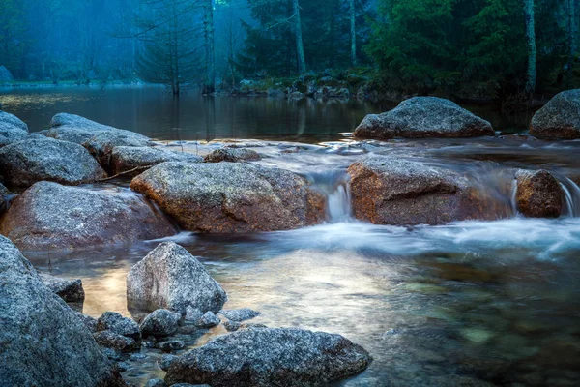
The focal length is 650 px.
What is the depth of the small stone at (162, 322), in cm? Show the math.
Edge pixels: (140, 323), (180, 323)
Physical size ≈ 25.4 cm
Apparent size = 180 - 140 = 40 px
Distance from the camera = focal length * physical size / apparent size = 650 * 25.4 / 40 = 412.8 cm
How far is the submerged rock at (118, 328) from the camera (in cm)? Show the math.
Edge pixels: (97, 319), (140, 332)
Physical size ≈ 27.6 cm
Apparent size = sqrt((140 - 97)^2 + (332 - 319)^2) = 45 px
Distance from the camera = focal length * physical size / apparent size = 650 * 27.6 / 45 = 398.7 cm
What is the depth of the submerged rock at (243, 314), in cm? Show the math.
Edge pixels: (223, 316), (260, 312)
Physical size ≈ 25.6 cm
Apparent size = sqrt((260 - 223)^2 + (316 - 312)^2) = 37 px
Distance from the camera = focal length * physical size / apparent size = 650 * 25.6 / 37 = 449.7 cm
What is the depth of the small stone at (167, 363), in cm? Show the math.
Edge pixels: (175, 355), (162, 369)
Physical size ≈ 11.1 cm
Apparent size = sqrt((175 - 162)^2 + (369 - 355)^2) = 19 px
Distance from the camera = focal length * physical size / apparent size = 650 * 11.1 / 19 = 379.7 cm
